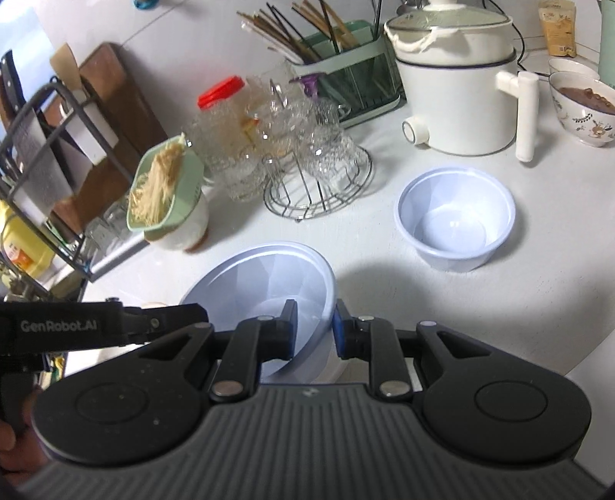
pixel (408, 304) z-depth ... 24.8 cm
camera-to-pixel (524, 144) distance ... 25.5 cm
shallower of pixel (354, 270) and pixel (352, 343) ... pixel (352, 343)
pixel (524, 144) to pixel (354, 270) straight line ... 25.5 cm
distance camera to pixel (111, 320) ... 9.6 cm
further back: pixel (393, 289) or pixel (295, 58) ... pixel (295, 58)
